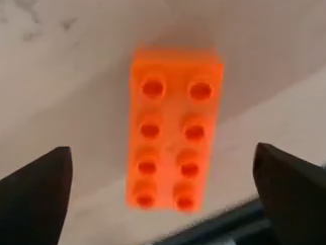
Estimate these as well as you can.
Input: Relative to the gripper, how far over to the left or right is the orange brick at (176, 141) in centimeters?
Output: right 0.9
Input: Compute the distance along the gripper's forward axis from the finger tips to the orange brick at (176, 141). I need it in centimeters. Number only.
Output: 3.0
